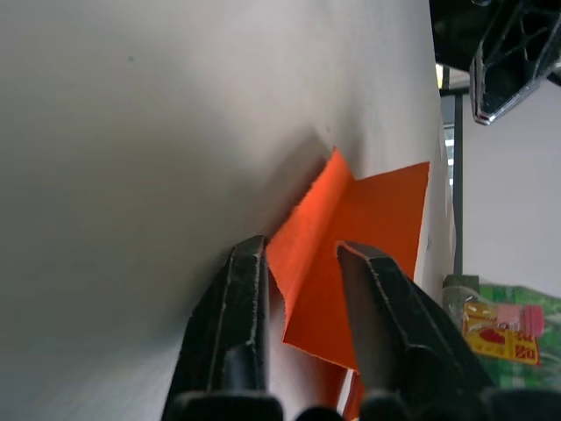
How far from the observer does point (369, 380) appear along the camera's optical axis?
2.85 inches

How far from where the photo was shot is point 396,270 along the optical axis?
0.254 feet

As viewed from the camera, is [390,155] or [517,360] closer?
[390,155]

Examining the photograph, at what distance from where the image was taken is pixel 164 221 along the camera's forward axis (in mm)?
76

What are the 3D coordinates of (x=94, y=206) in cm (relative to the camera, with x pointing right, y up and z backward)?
(-3.5, 0.0, -6.3)

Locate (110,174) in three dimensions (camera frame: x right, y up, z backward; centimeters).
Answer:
(-3.3, 0.6, -6.5)

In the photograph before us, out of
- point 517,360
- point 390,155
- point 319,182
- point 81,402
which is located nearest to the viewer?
point 81,402

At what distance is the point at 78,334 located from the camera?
0.061 meters

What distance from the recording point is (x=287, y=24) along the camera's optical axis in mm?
123

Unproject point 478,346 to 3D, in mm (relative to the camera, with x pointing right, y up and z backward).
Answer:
(285, -199, -492)

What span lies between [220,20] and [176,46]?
0.020 metres

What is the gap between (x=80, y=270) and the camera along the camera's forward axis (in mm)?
61

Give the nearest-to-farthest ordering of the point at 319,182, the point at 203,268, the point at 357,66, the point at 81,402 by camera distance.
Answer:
1. the point at 81,402
2. the point at 203,268
3. the point at 319,182
4. the point at 357,66

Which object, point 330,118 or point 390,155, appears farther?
point 390,155

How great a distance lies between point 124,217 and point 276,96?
0.229ft

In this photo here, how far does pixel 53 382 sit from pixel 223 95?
0.073 meters

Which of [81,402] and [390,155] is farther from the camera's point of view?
[390,155]

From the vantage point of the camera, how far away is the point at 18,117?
0.052 metres

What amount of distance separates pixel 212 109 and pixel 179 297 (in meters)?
0.048

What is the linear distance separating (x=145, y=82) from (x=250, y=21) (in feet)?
0.156

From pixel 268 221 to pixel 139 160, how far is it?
49 millimetres

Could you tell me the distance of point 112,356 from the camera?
0.066 meters

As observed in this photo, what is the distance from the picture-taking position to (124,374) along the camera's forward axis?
0.068 m
